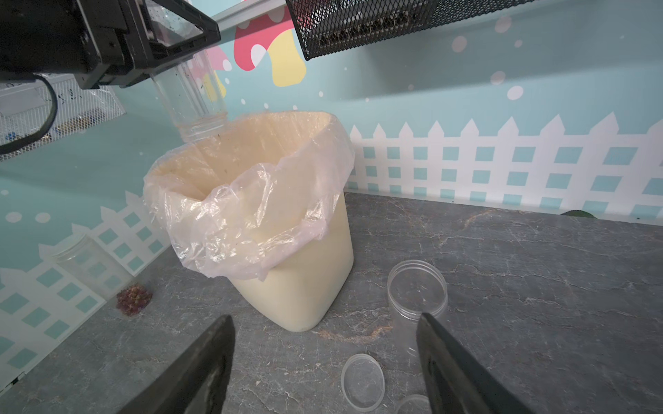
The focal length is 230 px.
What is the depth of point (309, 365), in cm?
33.3
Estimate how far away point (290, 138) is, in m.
0.390
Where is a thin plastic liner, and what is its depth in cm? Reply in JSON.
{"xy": [240, 193], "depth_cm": 19.2}
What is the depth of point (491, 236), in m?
0.425
